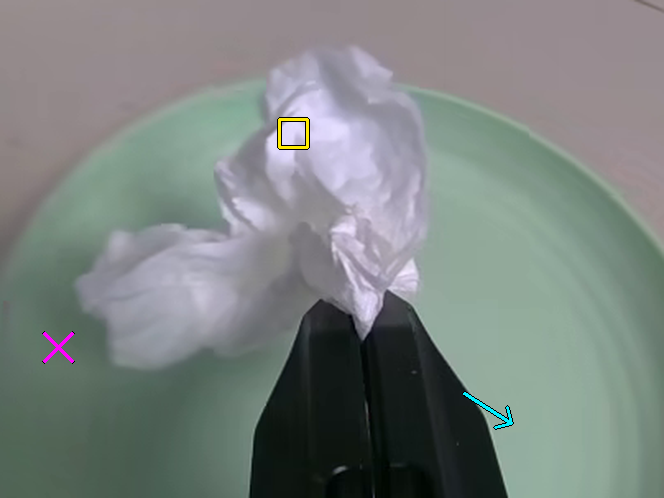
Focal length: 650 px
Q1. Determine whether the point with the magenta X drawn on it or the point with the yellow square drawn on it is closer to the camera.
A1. the point with the yellow square drawn on it

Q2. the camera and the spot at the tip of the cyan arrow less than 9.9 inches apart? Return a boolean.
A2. true

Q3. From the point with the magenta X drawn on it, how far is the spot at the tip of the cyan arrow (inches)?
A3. 4.8 inches

